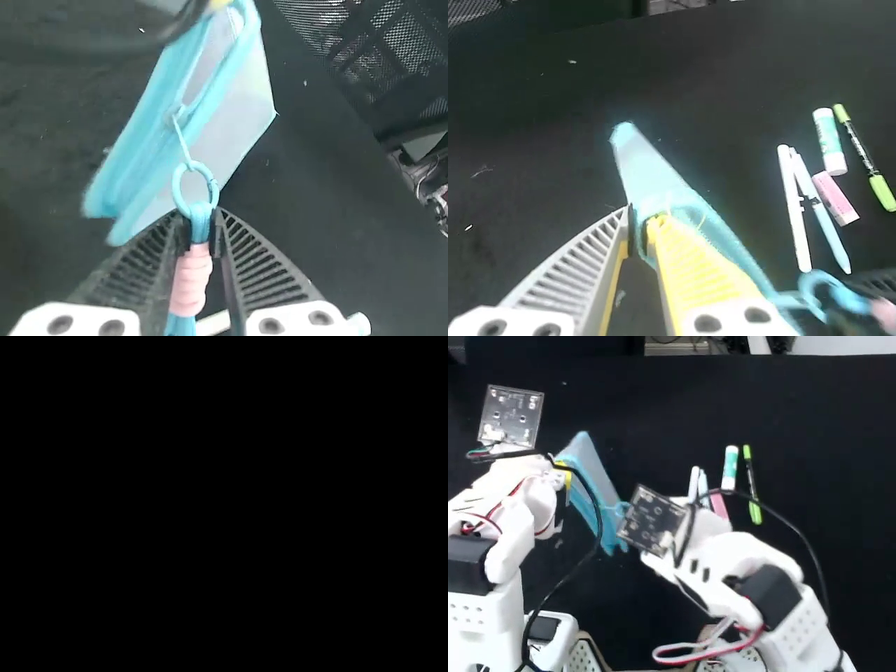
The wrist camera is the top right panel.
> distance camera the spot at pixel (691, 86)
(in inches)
17.4 in
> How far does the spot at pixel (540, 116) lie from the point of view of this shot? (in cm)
43.6 cm
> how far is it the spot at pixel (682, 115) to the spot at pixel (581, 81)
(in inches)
6.2 in
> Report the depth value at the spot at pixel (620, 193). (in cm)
37.7 cm
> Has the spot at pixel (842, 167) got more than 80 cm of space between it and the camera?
no
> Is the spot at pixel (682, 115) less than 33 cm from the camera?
no
